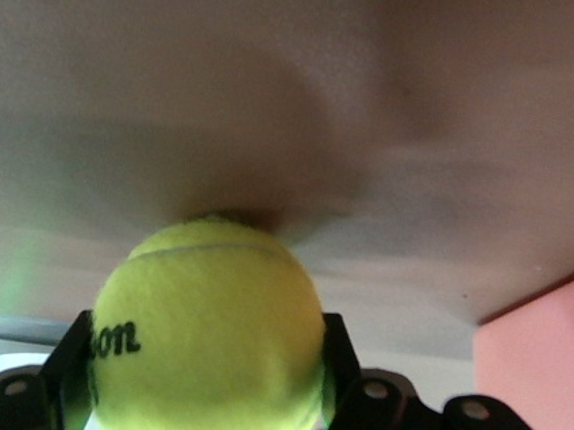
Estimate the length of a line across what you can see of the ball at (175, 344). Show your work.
Real span ≈ 5.7 cm
Edge pixels: (92, 344), (323, 344)
Span in the image = 323 − 92 = 231 px
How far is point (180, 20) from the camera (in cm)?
8.3
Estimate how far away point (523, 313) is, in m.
0.177
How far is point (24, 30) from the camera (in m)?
0.088
